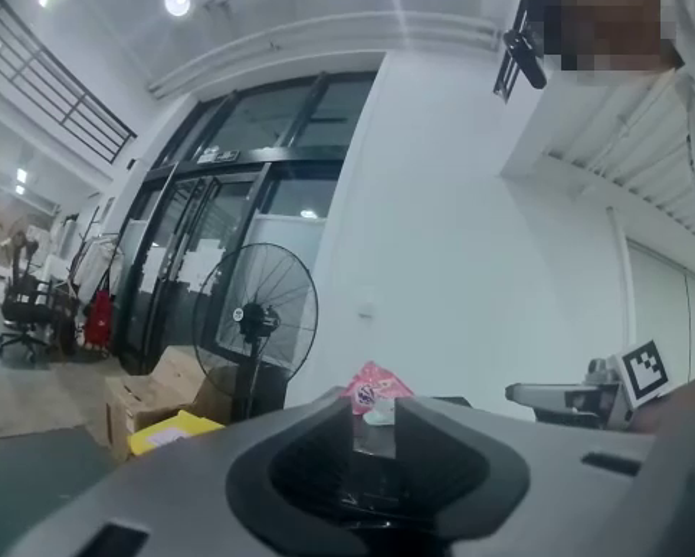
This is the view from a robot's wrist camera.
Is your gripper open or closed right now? It is open, with a gap between its two jaws.
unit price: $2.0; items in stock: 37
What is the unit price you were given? $2.0
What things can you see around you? I can see a floor fan, a cardboard box, a yellow item, a pink packet, glass doors, an office chair and a black-and-white square marker.
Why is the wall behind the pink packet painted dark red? It isn't dark red; the wall behind the packet is white.
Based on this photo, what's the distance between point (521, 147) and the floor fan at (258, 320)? About 190.0 centimeters
